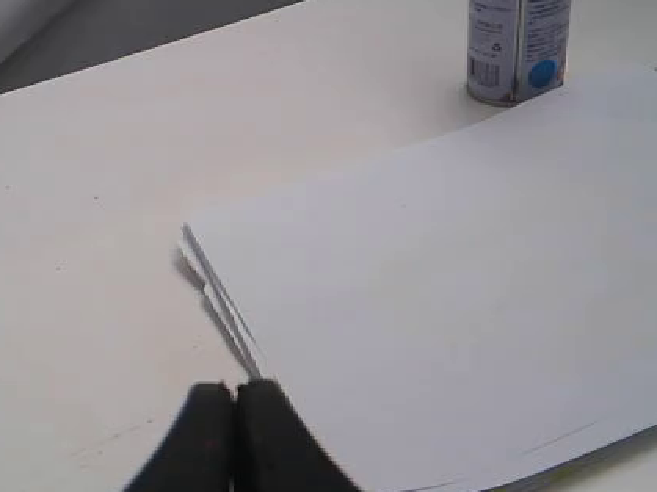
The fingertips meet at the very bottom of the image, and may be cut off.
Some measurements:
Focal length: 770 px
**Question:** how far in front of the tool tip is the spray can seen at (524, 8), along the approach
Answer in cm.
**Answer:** around 38.6cm

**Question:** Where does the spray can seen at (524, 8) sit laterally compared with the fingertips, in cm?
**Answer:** 17.5cm right

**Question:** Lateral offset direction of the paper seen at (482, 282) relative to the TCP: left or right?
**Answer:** right

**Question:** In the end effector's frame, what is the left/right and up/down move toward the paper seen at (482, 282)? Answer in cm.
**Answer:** 11.8cm right and 6.5cm down

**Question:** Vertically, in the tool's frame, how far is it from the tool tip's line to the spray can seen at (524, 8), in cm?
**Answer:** 5.1cm up

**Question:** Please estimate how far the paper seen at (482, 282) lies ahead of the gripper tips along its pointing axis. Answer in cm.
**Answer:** around 23.7cm

